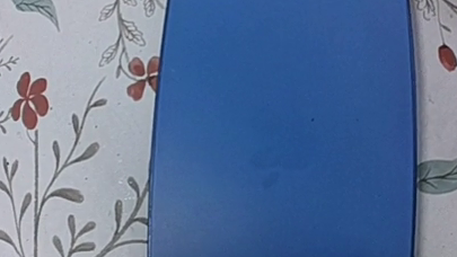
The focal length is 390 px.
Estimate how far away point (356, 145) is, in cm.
9.8
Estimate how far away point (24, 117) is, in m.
0.113
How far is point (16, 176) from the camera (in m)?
0.110
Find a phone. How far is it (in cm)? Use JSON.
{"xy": [284, 157], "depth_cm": 9.9}
